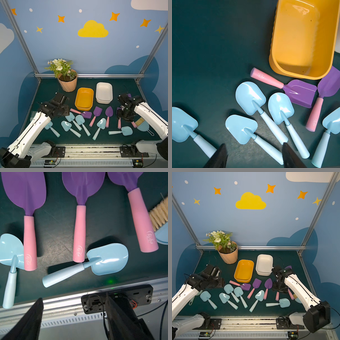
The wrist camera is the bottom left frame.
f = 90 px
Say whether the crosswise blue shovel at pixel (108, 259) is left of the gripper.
No.

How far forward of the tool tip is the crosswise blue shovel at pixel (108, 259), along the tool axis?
About 12.4 cm.

